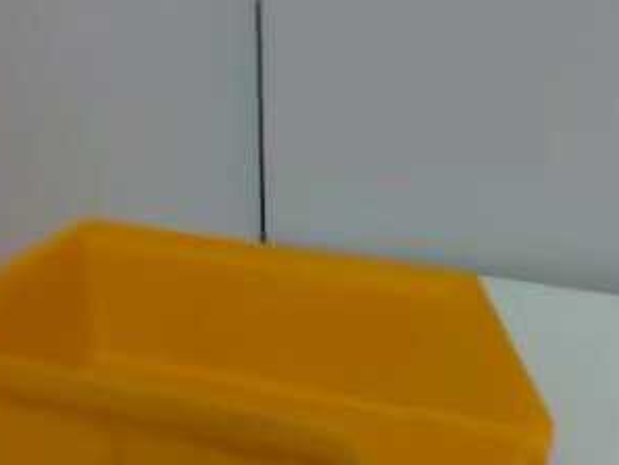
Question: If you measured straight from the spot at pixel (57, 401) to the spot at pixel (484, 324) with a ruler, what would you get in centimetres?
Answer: 17.3 cm

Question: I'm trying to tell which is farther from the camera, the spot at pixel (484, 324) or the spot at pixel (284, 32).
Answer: the spot at pixel (284, 32)

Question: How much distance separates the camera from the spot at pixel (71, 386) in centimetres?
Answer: 42.2 cm

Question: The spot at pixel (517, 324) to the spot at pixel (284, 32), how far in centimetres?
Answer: 24.6 cm

